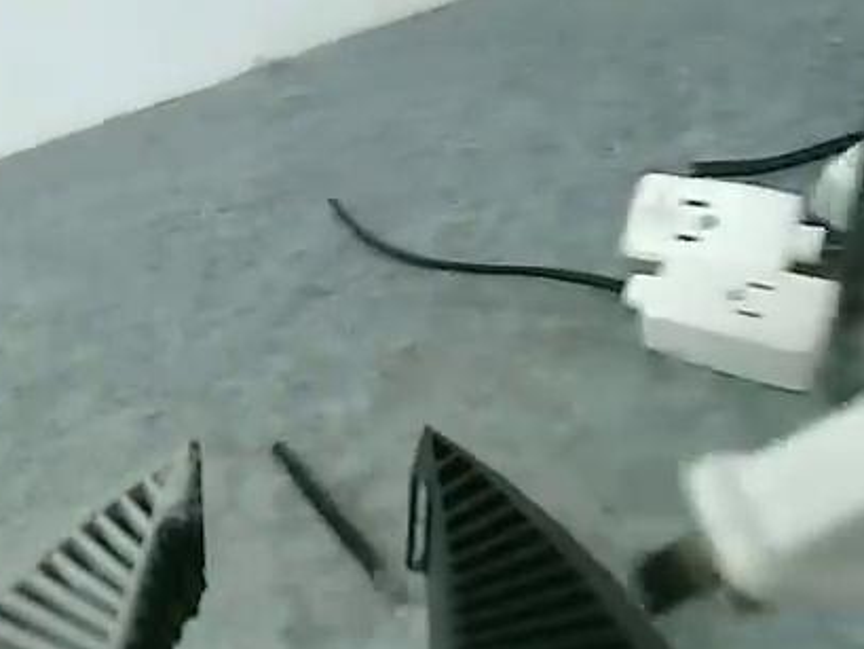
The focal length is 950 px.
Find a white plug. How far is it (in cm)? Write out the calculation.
Pixel: (725, 320)
Edges: (713, 369), (738, 268)
Apparent span = √((738 − 713)² + (369 − 268)²) = 104 px
Actual span ≈ 3.1 cm
Depth = focal length × actual span ÷ apparent span = 950 × 3.1 ÷ 104 = 28.3 cm
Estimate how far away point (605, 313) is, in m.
0.31
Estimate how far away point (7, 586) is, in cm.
9.5
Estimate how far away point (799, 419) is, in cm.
26.3
